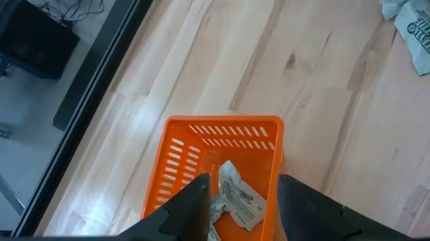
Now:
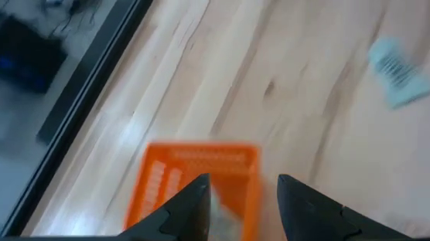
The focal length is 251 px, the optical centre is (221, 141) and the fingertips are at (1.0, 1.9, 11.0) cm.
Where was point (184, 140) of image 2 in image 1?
[203, 115]
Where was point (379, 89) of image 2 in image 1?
[406, 57]
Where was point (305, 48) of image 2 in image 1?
[328, 17]
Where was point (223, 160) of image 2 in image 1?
[244, 134]
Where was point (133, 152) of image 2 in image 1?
[148, 135]
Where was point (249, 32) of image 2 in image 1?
[268, 3]
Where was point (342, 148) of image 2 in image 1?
[370, 119]
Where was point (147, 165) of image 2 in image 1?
[166, 142]
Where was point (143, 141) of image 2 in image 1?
[158, 123]
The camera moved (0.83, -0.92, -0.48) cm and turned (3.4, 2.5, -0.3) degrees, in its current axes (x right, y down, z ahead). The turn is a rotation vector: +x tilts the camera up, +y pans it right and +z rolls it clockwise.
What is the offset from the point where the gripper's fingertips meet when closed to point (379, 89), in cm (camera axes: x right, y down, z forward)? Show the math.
Same point in image 1: (406, 57)
Lens distortion: small, but the shift is too small to rely on once the turn is undone
Depth by eye ≈ 22.1 cm
Right of the camera = (x − centre x) × depth / focal length = (379 − 221) × 22.1 / 251 = 13.9 cm
Down from the camera = (y − centre y) × depth / focal length = (89 − 141) × 22.1 / 251 = -4.6 cm
Offset = (right, down, depth) − fingertips = (13.9, -4.6, 22.1) − (1.0, 1.9, 11.0) = (12.9, -6.5, 11.1) cm
Between the fingers? no
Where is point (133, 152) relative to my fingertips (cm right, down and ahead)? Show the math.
Same point in image 1: (148, 135)
Lens distortion: small
With the camera's turn undone = (148, 135) rotated by (-3.4, -2.5, 0.3) degrees = (136, 150)
Shift in x = 136 − 133 = 3 px, too small to triangulate
Depth by eye ≈ 32.0 cm
Right of the camera = (x − centre x) × depth / focal length = (133 − 221) × 32.0 / 251 = -11.2 cm
Down from the camera = (y − centre y) × depth / focal length = (152 − 141) × 32.0 / 251 = 1.4 cm
Offset = (right, down, depth) − fingertips = (-11.2, 1.4, 32.0) − (1.0, 1.9, 11.0) = (-12.2, -0.5, 21.0) cm
Between the fingers? no
